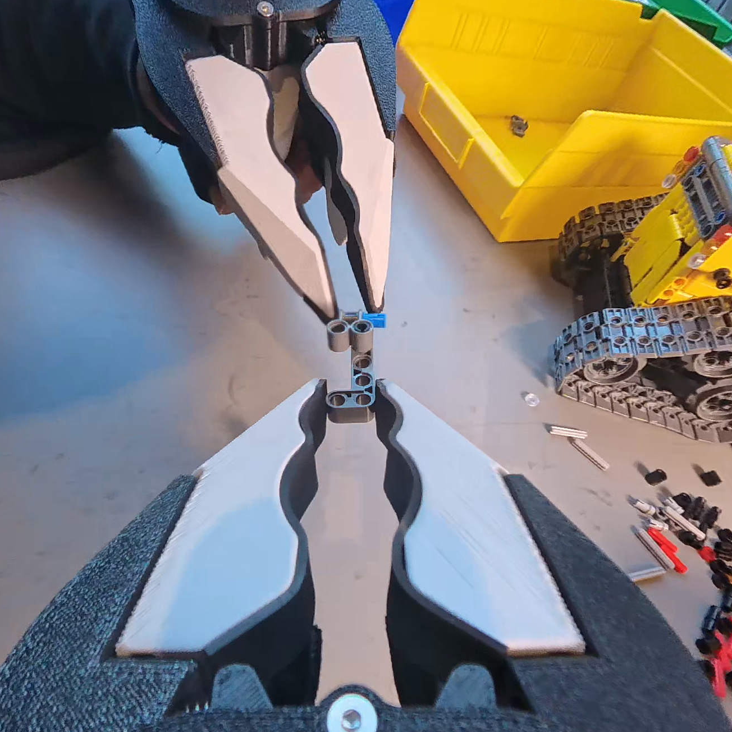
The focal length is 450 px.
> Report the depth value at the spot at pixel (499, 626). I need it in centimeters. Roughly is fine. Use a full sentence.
The spot at pixel (499, 626) appears at a camera distance of 6 centimeters.
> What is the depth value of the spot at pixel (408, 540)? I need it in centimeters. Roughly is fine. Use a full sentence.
The z-distance from the camera to the spot at pixel (408, 540) is 8 centimeters.
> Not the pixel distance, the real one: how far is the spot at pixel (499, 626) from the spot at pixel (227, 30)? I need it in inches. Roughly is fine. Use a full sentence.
The distance separating the spot at pixel (499, 626) and the spot at pixel (227, 30) is roughly 8 inches.
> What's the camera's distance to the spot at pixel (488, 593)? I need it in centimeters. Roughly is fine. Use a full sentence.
The camera is separated from the spot at pixel (488, 593) by 7 centimeters.
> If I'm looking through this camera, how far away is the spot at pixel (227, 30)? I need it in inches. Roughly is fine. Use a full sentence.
In camera coordinates, the spot at pixel (227, 30) has a depth of 7 inches.
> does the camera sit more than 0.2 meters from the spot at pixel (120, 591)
no
